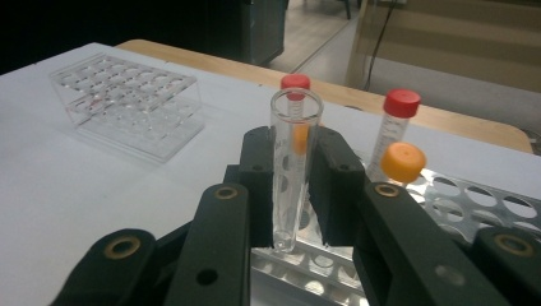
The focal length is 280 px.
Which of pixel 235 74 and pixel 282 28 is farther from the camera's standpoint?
pixel 282 28

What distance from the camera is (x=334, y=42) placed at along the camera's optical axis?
8.372 feet

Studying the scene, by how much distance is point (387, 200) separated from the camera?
7.2 cm

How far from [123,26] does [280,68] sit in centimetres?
119.2

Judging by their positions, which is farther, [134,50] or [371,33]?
[371,33]

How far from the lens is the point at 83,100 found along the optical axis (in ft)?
1.153

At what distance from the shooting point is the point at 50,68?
0.495 meters

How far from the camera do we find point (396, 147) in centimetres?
14.8

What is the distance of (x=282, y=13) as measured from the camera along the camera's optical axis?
192.5cm

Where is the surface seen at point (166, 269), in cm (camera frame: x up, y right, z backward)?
(-2.7, -2.4, -6.3)

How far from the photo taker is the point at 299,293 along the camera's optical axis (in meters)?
0.215

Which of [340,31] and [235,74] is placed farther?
[340,31]

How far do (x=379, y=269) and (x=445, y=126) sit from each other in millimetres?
428

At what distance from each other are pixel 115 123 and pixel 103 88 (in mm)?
41

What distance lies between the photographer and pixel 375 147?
209 millimetres

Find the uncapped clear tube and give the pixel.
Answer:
[294, 167]

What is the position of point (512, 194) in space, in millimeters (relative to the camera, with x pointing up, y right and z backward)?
(-30, 175, -199)

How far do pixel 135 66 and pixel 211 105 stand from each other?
4.40 inches
